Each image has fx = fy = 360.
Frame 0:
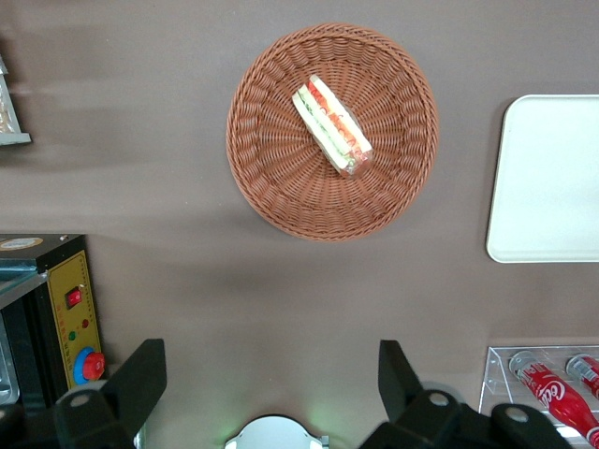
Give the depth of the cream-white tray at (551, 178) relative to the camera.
About 57cm

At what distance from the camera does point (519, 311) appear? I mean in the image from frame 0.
About 64cm

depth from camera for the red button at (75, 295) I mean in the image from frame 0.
About 55cm

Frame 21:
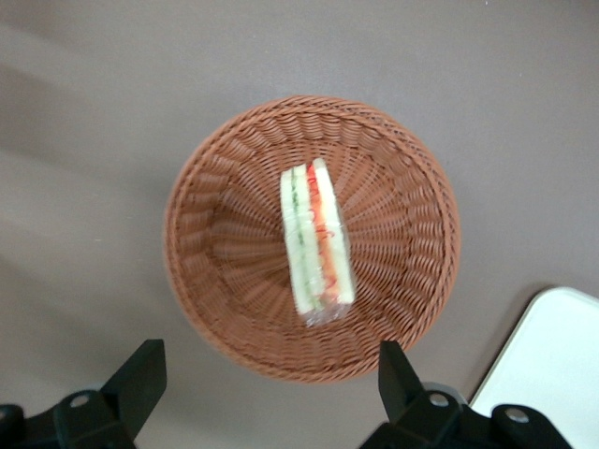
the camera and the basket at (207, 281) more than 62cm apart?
No

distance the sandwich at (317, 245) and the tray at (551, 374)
About 35cm

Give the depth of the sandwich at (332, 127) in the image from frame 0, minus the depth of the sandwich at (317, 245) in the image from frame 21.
14cm

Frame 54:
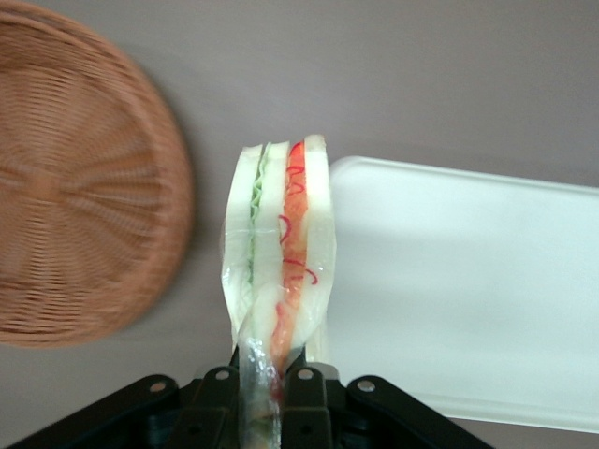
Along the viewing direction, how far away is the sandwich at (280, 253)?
About 14cm

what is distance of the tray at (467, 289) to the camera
About 37cm

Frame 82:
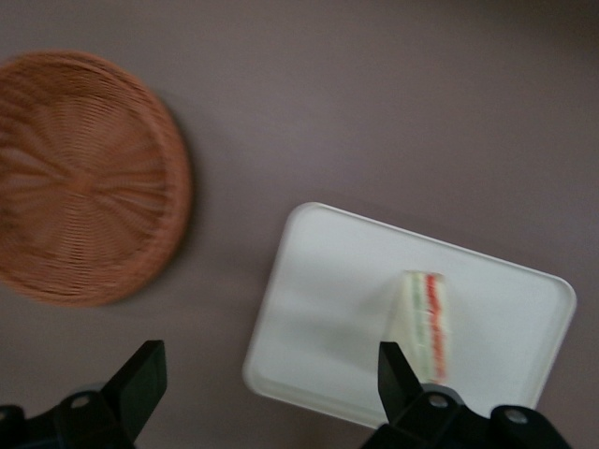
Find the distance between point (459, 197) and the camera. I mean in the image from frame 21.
About 40cm

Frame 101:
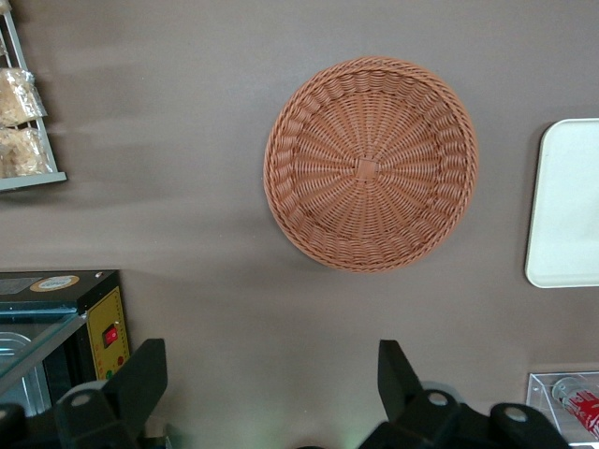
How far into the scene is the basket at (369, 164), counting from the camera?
About 53cm

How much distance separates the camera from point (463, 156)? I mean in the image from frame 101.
About 50cm

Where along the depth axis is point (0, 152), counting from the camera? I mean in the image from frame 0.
About 55cm

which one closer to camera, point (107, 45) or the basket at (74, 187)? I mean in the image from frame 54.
Point (107, 45)

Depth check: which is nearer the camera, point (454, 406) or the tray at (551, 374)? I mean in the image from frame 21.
Point (454, 406)

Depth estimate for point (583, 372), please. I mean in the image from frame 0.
About 65cm

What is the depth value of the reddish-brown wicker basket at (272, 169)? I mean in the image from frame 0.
About 55cm

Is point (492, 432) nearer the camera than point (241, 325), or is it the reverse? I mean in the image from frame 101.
Point (492, 432)

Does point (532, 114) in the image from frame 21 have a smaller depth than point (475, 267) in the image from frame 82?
Yes

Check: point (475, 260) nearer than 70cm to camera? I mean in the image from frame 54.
Yes

